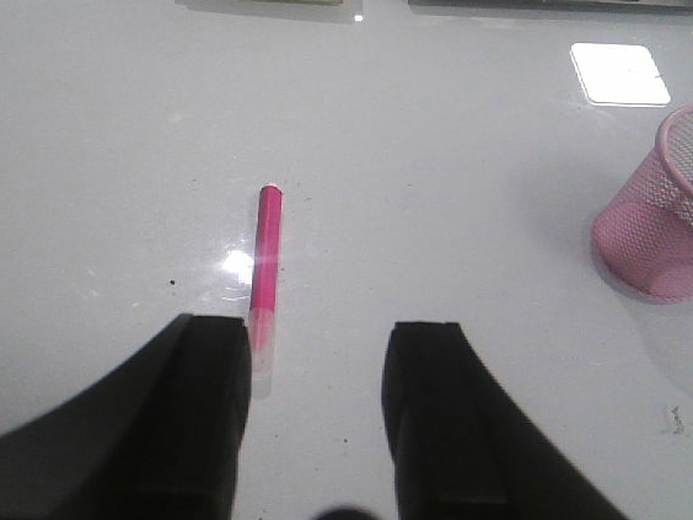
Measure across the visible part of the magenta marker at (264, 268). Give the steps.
Actual span ≈ 13.9 cm
Endpoints: (257, 395), (269, 185)
Span in the image = sqrt((269 - 257)^2 + (395 - 185)^2) = 210 px
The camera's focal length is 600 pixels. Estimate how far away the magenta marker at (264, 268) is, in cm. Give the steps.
Depth = focal length * actual span / span in the image = 600 * 13.9 / 210 = 39.7 cm
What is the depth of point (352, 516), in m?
0.310
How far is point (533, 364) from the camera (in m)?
0.365
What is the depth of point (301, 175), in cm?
43.5
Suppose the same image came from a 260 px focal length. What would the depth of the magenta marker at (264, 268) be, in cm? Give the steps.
Depth = focal length * actual span / span in the image = 260 * 13.9 / 210 = 17.2 cm
